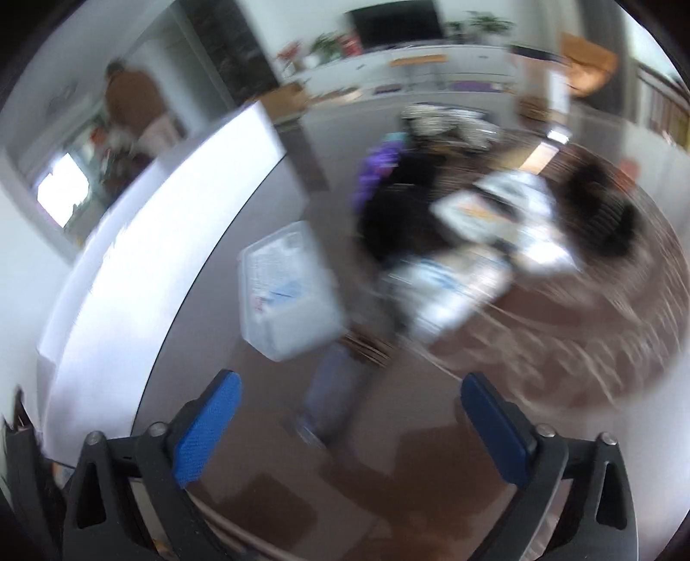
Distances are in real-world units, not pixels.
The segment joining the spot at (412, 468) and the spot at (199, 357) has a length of 7.0 inches.
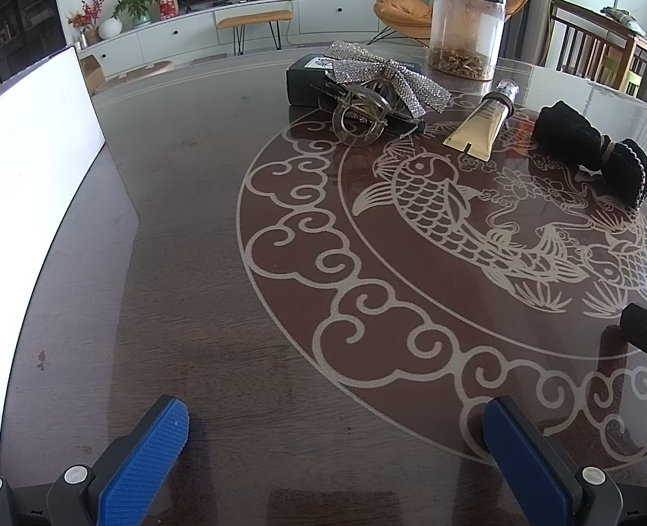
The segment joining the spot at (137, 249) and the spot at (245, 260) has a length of 2.5 inches.
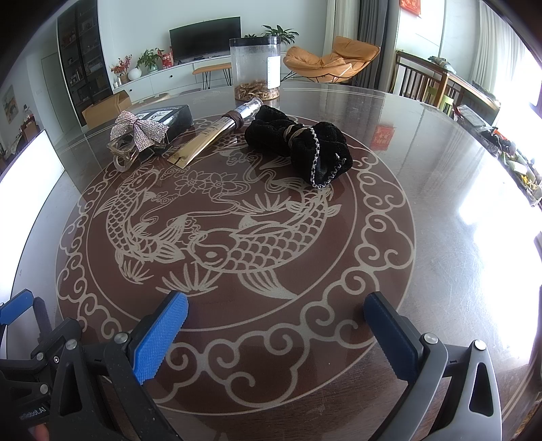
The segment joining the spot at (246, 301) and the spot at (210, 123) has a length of 9.6 inches.
